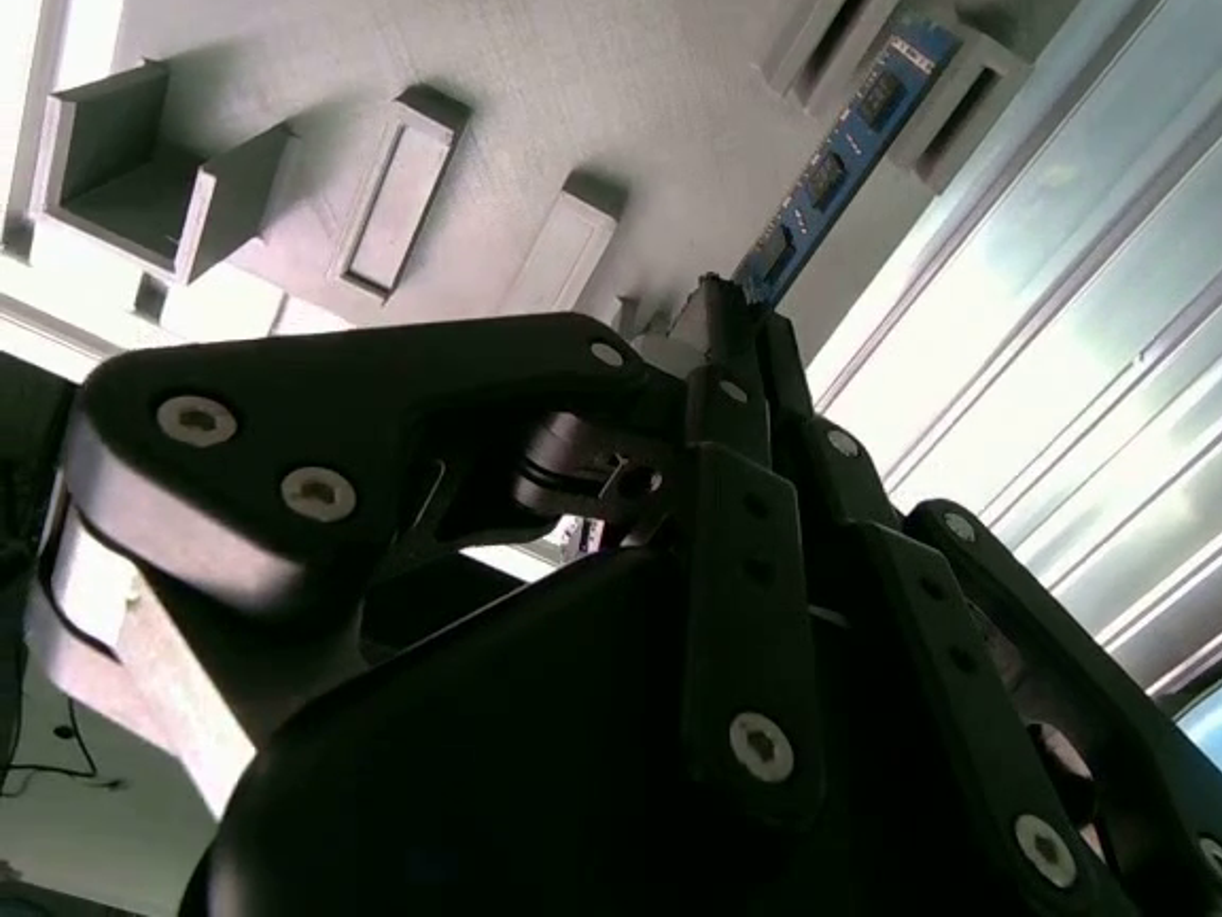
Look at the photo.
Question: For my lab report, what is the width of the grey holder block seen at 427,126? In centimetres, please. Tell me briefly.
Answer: Just about 1.7 cm.

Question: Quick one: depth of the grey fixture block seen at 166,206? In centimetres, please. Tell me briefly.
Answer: 21.9 cm.

